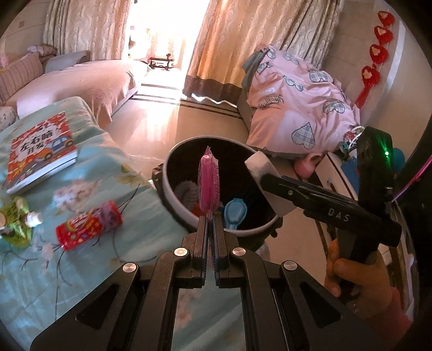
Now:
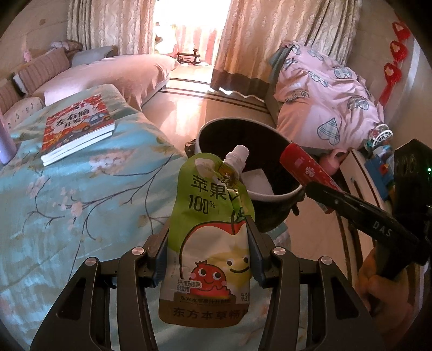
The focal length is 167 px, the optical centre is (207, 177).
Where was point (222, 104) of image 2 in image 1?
[194, 110]
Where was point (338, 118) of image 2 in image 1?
[313, 122]
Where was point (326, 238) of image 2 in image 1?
[305, 242]
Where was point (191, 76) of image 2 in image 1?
[163, 82]
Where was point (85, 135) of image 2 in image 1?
[48, 165]
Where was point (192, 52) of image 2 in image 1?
[165, 56]
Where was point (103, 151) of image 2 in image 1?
[67, 183]
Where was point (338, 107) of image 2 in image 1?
[313, 111]
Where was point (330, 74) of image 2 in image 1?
[305, 78]
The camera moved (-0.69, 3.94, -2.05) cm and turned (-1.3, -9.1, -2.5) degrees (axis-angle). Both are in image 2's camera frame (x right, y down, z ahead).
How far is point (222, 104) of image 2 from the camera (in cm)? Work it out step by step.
Same point in image 1: (194, 110)
Lens distortion: too large to triangulate
Depth by eye ≈ 152.6 cm
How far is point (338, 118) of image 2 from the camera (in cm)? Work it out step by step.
Same point in image 1: (313, 122)
Lens distortion: too large to triangulate
Depth by eye ≈ 80.5 cm
